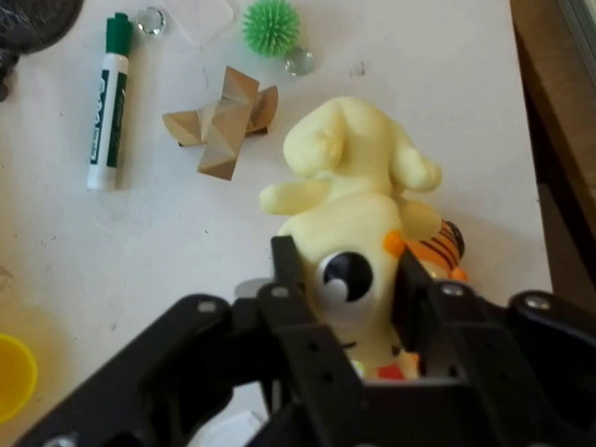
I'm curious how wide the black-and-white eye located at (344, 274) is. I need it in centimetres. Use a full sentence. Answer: Side to side, the width of the black-and-white eye located at (344, 274) is about 1.6 cm.
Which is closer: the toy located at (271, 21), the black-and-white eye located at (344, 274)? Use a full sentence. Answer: Of the toy located at (271, 21) and the black-and-white eye located at (344, 274), the camera is closer to the black-and-white eye.
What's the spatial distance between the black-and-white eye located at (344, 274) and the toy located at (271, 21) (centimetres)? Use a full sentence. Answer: The black-and-white eye located at (344, 274) and the toy located at (271, 21) are 22.8 cm apart.
